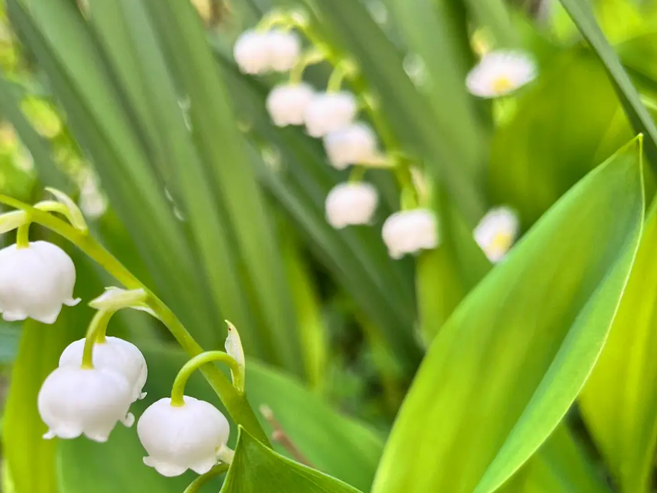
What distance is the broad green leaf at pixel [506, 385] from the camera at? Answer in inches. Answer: 4.9
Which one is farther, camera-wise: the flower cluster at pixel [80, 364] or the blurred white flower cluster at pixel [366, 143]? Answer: blurred white flower cluster
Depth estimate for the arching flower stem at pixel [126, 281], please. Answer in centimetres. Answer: 10.4
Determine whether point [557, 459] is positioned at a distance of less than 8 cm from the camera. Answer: No.
